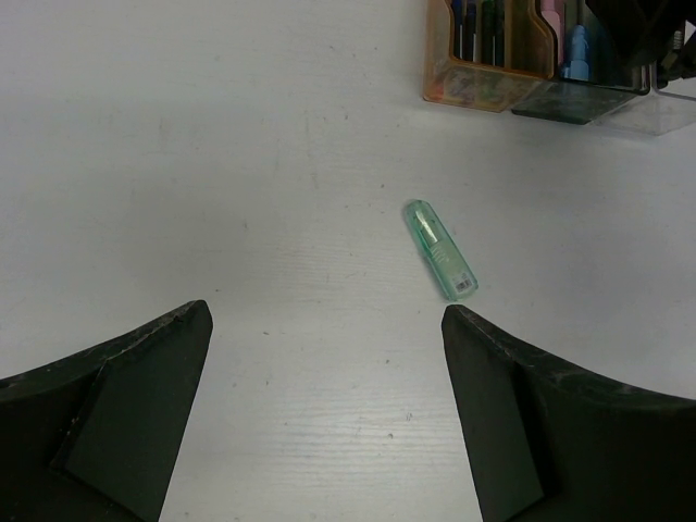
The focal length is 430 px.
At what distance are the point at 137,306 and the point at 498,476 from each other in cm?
27.3

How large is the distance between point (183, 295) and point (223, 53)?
0.625 ft

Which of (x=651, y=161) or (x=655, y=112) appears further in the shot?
(x=651, y=161)

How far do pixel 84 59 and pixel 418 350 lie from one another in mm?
335

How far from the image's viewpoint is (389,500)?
0.32 metres

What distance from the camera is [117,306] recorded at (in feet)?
0.99

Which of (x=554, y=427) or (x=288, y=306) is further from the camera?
(x=288, y=306)

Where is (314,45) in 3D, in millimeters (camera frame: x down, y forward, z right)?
(-179, 346, -20)

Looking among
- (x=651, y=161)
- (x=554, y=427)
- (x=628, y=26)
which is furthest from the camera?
(x=651, y=161)

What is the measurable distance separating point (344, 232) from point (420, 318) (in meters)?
0.09

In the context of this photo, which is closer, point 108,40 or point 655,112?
point 108,40

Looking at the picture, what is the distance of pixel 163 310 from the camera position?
1.001 ft

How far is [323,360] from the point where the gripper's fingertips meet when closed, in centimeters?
17.9

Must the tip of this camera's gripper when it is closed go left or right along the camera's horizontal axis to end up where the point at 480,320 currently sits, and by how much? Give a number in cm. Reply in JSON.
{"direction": "right", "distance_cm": 4.6}

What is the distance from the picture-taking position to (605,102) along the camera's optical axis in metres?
0.34

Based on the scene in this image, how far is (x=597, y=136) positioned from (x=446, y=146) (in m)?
0.15

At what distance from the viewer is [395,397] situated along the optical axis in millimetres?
326

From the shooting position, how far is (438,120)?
1.170ft

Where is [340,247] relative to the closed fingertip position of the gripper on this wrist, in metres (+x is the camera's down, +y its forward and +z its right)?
(-0.030, 0.182, 0.006)

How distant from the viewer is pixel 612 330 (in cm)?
36.2

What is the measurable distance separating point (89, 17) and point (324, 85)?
18.3 centimetres

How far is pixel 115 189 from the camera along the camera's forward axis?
309mm

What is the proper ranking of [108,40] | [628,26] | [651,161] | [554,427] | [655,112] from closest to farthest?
1. [554,427]
2. [628,26]
3. [108,40]
4. [655,112]
5. [651,161]

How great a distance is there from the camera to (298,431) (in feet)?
1.02

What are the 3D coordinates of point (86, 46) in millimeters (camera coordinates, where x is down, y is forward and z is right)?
(-164, 316, -190)

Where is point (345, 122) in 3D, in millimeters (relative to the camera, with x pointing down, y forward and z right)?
(-115, 343, 4)

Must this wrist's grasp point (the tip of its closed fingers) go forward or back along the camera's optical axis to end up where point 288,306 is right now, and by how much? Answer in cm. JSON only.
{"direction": "forward", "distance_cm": 17.1}
